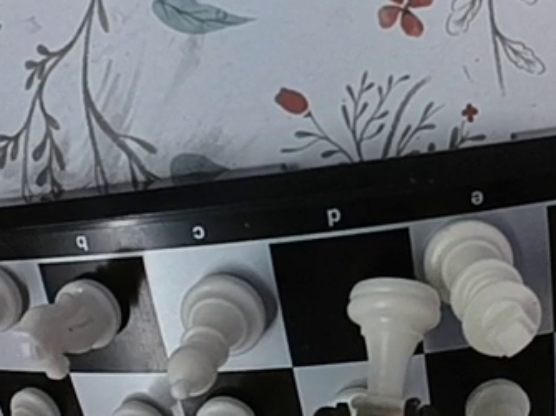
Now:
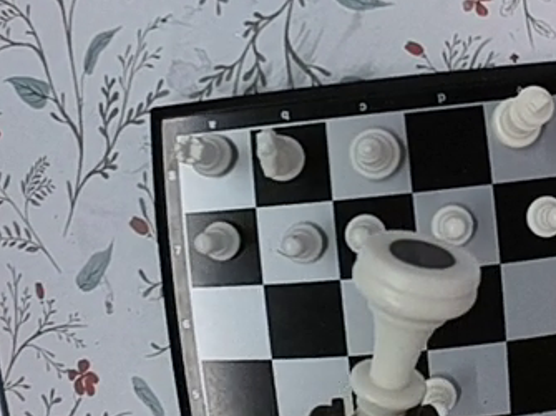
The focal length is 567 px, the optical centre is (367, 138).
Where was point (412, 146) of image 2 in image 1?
[286, 297]
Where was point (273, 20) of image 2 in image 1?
[64, 58]
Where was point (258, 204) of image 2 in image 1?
[71, 369]
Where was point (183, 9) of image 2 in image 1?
out of view
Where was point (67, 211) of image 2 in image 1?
out of view
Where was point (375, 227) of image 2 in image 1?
out of view
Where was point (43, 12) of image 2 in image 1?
out of view
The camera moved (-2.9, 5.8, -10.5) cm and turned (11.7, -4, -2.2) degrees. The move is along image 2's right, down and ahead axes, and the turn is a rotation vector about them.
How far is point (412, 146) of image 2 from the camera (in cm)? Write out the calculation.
In image 1: (286, 297)
Lens distortion: too large to triangulate
Depth by eye ≈ 22.1 cm
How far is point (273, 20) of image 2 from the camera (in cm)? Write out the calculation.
In image 1: (64, 58)
Lens distortion: too large to triangulate
Depth by eye ≈ 25.0 cm
